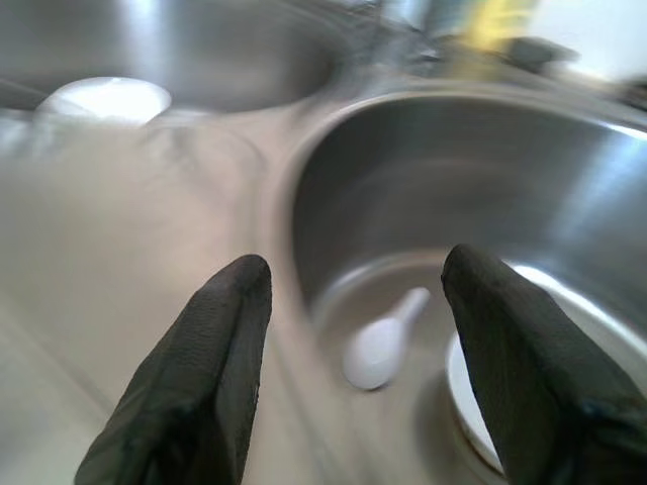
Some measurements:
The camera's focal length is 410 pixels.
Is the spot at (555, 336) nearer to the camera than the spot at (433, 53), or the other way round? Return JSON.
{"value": "spot at (555, 336)"}
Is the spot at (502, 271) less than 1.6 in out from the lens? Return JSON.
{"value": false}
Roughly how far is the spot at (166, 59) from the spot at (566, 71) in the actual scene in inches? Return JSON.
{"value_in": 17.7}
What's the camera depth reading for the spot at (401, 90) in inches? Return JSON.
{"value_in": 12.3}
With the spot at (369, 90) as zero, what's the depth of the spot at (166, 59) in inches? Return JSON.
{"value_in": 7.7}
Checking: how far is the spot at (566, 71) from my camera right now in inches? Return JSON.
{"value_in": 16.3}
